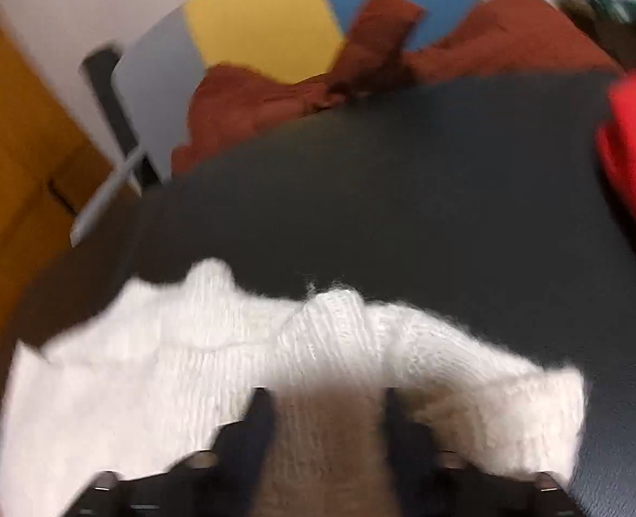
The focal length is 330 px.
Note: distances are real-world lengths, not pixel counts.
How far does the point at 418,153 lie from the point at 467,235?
0.349 ft

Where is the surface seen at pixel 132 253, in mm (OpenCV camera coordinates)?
(-233, -14, 373)

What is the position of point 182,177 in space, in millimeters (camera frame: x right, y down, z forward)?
(-204, -128, 465)

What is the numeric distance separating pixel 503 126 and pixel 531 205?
0.112m

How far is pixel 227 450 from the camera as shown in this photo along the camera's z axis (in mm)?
76

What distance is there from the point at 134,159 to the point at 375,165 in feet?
3.413

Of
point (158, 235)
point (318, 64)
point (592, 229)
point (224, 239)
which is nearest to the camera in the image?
point (592, 229)

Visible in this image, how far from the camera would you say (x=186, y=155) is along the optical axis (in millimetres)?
810

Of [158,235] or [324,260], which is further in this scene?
[158,235]

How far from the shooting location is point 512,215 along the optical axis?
7.16 inches

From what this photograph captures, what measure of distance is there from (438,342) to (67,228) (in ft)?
5.029

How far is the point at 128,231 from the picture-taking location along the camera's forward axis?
43.0 cm

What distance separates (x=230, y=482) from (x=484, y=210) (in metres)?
0.200

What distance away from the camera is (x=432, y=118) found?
29.6 centimetres

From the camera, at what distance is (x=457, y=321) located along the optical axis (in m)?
0.153

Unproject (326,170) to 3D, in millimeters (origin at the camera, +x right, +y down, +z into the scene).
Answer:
(8, -80, 296)

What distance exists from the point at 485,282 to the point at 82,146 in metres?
1.749

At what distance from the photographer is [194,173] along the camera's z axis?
44.8 cm

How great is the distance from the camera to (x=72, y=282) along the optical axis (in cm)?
43.3

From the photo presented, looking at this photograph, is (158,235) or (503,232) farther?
(158,235)

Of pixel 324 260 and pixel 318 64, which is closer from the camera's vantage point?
pixel 324 260

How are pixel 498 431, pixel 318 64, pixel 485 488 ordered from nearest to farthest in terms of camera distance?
pixel 485 488, pixel 498 431, pixel 318 64

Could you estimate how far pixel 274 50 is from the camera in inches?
30.73
